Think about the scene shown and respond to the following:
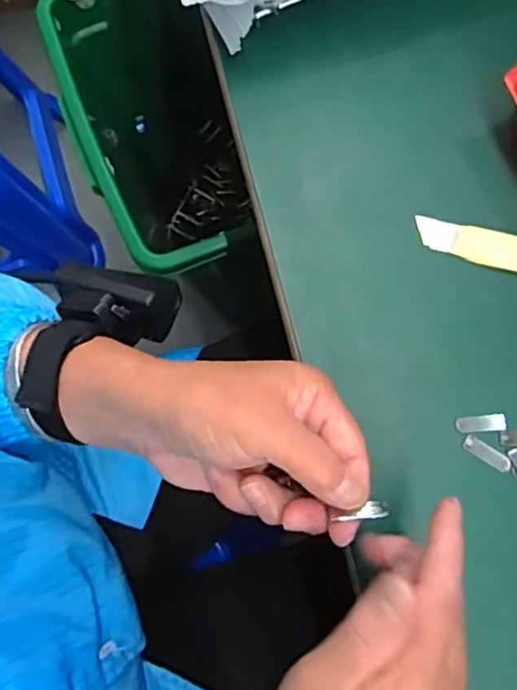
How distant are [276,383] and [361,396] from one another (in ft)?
0.278

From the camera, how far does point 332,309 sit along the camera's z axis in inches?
14.78

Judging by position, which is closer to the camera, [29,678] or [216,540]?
[29,678]

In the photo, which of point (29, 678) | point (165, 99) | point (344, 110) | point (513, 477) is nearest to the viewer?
point (29, 678)

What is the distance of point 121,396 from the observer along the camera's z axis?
31.3 cm

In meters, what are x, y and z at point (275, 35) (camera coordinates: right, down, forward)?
(0.010, -0.197, 0.391)

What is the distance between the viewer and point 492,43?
0.379m

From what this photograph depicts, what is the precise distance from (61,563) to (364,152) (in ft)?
0.940

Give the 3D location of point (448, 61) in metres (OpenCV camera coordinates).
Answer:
(0.121, -0.181, 0.385)

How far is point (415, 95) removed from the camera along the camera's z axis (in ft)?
1.269

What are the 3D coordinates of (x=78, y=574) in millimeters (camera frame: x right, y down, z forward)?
(-94, 119, 352)

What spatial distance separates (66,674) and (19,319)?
0.174 meters

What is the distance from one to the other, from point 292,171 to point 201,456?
0.603 feet

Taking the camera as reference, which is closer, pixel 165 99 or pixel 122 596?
pixel 122 596

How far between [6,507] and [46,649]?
0.228 ft

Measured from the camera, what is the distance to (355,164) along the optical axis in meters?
0.385

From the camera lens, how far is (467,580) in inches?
14.09

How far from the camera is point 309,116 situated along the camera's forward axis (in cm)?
39.0

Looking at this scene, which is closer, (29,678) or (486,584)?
(29,678)

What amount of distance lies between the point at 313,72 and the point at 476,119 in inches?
4.24

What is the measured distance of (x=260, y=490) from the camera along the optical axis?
30.3cm

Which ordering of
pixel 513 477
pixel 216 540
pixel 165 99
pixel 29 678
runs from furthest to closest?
1. pixel 165 99
2. pixel 216 540
3. pixel 513 477
4. pixel 29 678

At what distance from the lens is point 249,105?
0.390 m
